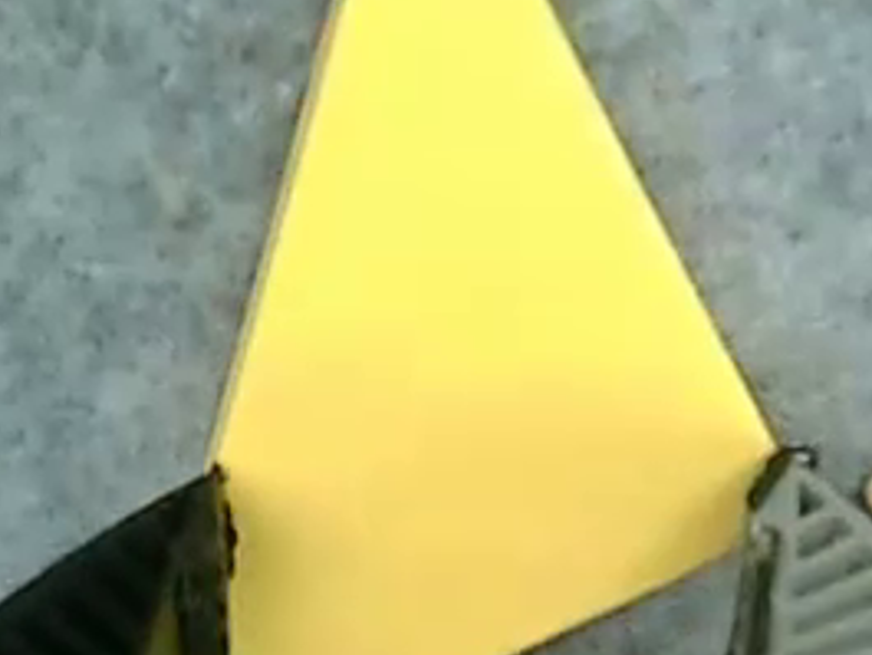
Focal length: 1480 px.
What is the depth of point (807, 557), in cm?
11.0
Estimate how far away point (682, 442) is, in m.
0.12
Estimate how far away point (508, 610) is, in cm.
13.1
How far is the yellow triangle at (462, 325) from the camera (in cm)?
12.3
